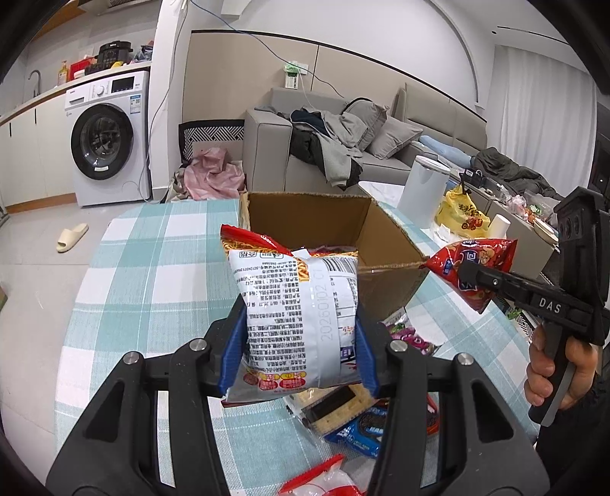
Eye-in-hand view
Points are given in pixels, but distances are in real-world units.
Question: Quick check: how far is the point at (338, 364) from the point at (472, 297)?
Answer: 16.7 centimeters

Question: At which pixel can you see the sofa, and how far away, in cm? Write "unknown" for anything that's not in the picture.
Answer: (384, 166), 143.4 centimeters

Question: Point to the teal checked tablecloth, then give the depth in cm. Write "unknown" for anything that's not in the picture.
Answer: (152, 286), 26.9 centimeters

